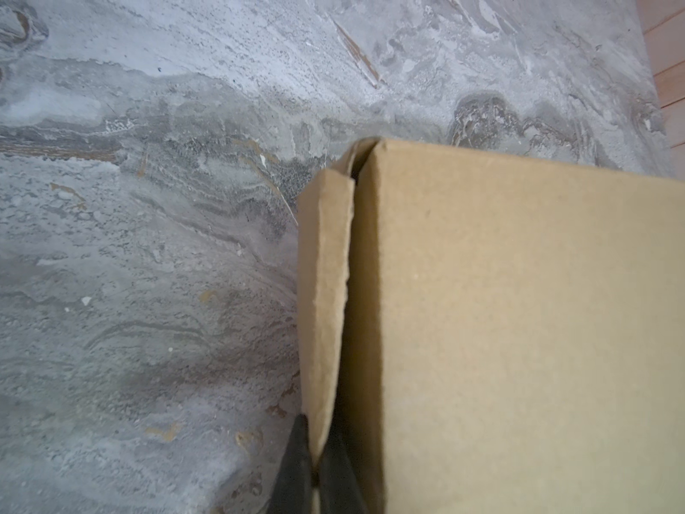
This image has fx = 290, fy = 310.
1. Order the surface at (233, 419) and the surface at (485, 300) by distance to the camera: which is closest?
surface at (485, 300)
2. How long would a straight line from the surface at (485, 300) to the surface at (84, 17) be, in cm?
21.4
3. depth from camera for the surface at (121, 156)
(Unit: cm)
13.2
